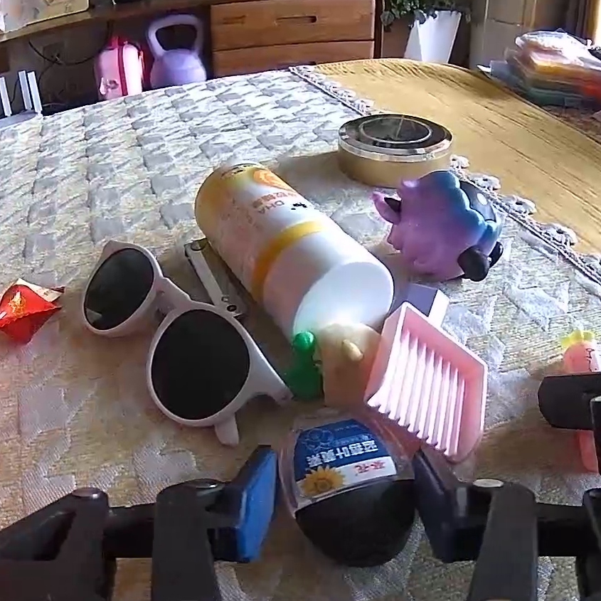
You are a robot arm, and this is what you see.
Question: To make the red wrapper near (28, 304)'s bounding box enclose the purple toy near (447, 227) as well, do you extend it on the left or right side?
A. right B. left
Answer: A

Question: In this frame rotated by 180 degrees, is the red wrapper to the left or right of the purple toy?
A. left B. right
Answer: B

